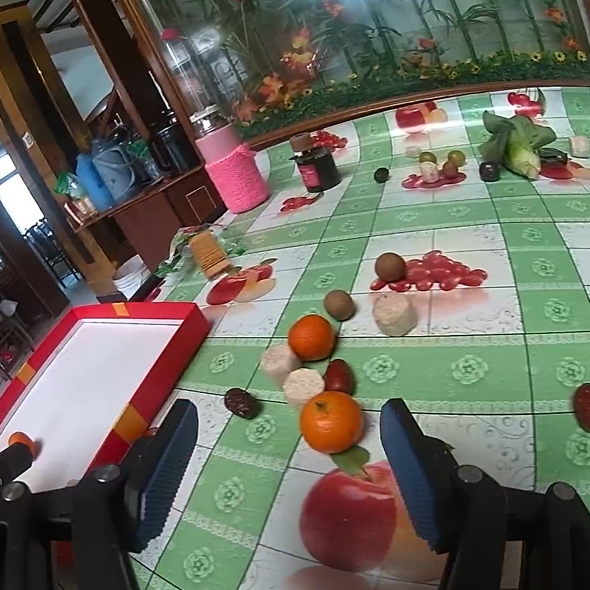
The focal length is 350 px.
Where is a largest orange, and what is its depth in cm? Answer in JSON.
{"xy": [330, 423], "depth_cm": 17.1}
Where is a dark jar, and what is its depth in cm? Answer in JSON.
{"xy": [317, 168], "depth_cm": 47.5}
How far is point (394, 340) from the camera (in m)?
0.231
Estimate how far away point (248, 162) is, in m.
0.515
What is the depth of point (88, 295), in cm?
309.9
